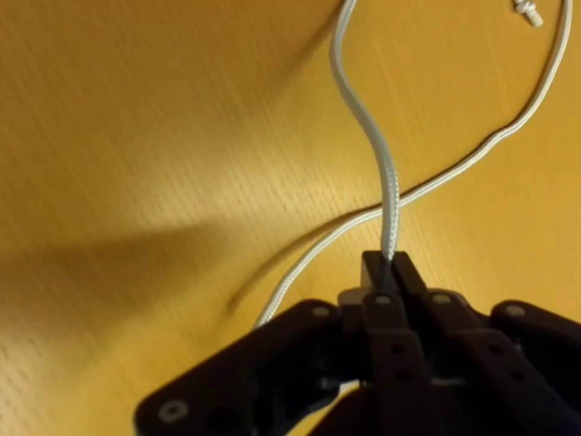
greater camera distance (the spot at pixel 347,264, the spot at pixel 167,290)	the spot at pixel 347,264
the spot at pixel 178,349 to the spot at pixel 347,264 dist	0.116 m
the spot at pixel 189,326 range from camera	0.245 m
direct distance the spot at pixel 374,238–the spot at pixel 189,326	0.133 m
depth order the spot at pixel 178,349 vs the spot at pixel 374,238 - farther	the spot at pixel 374,238
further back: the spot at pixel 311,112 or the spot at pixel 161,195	the spot at pixel 311,112
